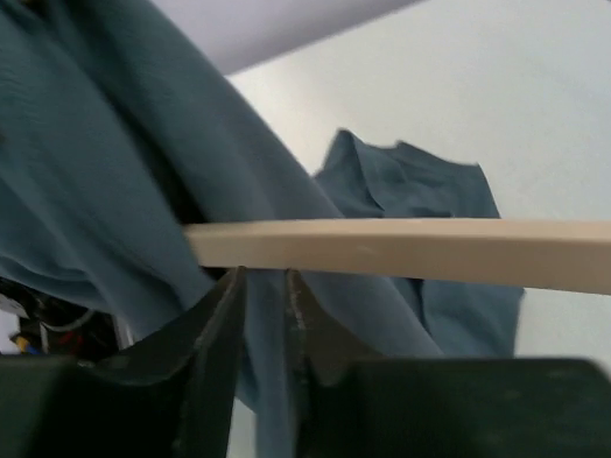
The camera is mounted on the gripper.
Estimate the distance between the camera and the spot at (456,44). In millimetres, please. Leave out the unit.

650

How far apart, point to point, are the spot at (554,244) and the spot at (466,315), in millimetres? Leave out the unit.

296

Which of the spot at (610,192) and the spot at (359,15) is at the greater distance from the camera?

spot at (359,15)

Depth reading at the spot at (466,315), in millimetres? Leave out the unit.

378

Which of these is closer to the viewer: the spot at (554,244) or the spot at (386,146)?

spot at (554,244)

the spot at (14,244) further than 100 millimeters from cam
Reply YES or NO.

YES

